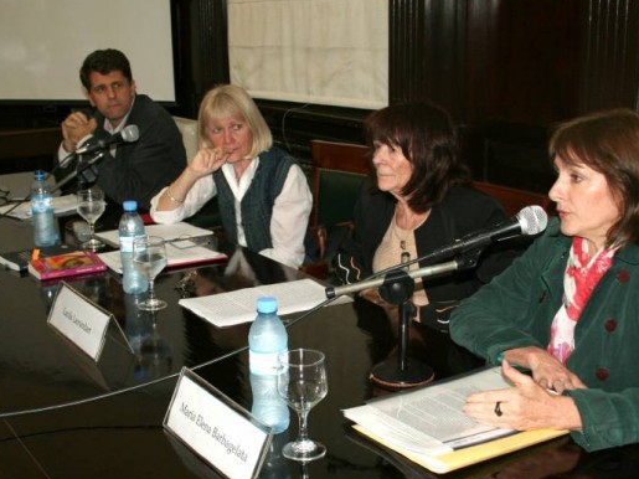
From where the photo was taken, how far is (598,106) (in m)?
2.72

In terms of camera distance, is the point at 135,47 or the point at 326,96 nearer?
the point at 326,96

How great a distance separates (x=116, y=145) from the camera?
336cm

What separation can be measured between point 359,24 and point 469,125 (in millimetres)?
804

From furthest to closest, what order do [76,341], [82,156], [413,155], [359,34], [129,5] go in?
[129,5], [359,34], [82,156], [413,155], [76,341]

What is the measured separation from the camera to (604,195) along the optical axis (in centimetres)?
154

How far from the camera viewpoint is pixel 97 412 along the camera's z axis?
144 cm

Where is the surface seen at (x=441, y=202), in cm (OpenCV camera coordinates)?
(33, -10, 227)

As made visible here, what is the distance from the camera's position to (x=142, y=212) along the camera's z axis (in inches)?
125

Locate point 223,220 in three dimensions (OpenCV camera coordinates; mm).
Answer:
(-328, -66, 2917)

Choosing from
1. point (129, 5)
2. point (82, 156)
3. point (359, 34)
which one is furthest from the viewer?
point (129, 5)

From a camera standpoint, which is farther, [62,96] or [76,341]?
[62,96]

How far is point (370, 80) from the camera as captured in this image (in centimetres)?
375

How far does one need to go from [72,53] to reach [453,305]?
3859 mm

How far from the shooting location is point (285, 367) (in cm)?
121

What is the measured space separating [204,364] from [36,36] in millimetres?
4170

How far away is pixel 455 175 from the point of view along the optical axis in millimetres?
2268

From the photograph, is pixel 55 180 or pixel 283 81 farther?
pixel 283 81

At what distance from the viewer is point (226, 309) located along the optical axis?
1928 millimetres

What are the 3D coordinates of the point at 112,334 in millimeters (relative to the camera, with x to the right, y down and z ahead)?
(-423, 194, 1736)

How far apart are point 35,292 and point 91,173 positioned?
1377 mm

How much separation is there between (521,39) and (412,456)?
7.14 ft

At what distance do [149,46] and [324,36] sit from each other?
148 centimetres
